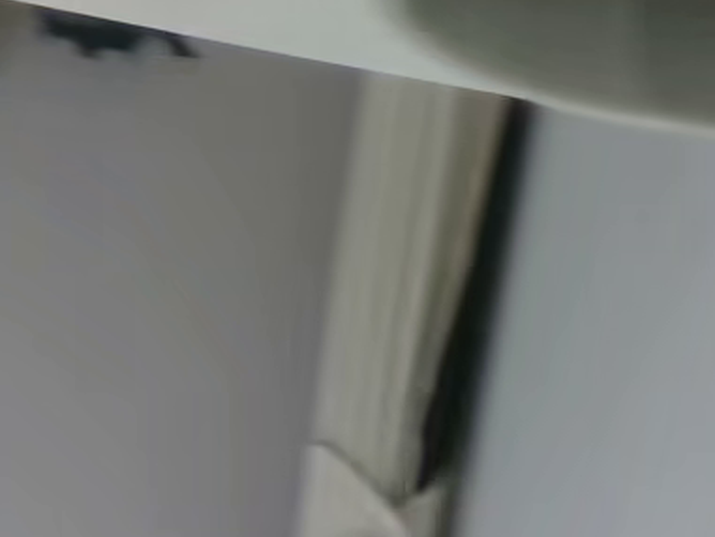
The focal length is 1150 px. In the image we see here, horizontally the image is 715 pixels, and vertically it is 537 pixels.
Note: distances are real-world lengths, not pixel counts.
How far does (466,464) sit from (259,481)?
0.316 metres

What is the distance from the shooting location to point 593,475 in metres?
0.805

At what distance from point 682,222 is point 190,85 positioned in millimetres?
718

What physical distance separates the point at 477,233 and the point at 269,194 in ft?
0.939

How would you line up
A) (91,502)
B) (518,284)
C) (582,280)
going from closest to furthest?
(582,280)
(518,284)
(91,502)

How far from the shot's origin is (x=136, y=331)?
4.276 feet

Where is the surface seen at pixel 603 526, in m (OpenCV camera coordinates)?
(0.166, 0.175, 0.773)

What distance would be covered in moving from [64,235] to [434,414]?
47.0cm

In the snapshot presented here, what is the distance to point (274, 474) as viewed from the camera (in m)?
1.327

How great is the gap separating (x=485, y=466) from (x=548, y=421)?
0.493 feet

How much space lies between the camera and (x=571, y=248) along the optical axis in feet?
3.122

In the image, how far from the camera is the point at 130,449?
130.0 centimetres

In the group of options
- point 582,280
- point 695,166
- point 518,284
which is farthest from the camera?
point 518,284

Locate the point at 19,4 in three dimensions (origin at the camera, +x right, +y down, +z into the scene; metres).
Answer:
(-0.363, -0.285, 1.268)

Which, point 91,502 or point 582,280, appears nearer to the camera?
point 582,280

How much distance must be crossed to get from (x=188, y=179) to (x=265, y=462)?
0.336 metres

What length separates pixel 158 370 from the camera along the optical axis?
130.7cm

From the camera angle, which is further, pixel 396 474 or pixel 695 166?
pixel 396 474

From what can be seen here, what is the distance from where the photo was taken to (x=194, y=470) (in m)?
1.311

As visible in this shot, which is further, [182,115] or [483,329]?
[182,115]

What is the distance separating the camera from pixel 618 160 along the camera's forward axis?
2.911 feet

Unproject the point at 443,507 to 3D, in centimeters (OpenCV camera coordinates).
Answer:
(8.4, 23.2, 111.2)

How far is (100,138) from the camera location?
1300mm
